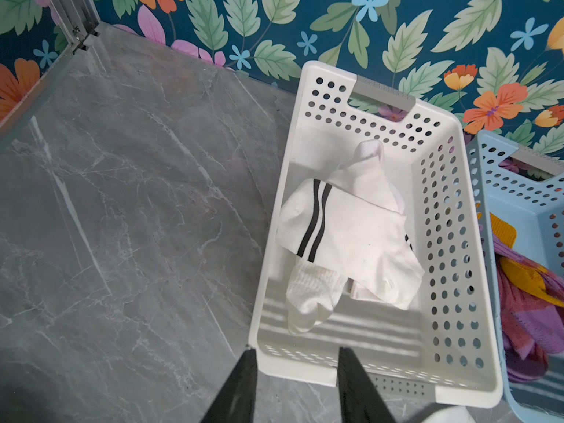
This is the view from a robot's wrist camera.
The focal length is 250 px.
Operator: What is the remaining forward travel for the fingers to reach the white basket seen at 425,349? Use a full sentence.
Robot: The forward offset of the white basket seen at 425,349 from the gripper's fingertips along the approach axis is 120 mm.
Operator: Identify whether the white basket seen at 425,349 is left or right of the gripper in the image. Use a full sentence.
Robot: To reach the white basket seen at 425,349, the hand has to go right.
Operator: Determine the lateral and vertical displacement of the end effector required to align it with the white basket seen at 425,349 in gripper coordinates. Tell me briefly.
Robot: Go 136 mm to the right and 153 mm down.
